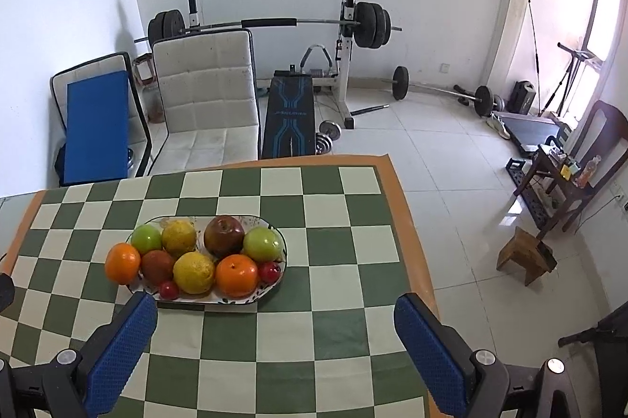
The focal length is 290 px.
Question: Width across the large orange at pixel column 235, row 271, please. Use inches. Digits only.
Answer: 2.3

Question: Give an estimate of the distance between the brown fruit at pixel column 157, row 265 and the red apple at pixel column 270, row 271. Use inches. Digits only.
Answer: 6.4

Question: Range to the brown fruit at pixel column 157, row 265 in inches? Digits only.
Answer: 15.5

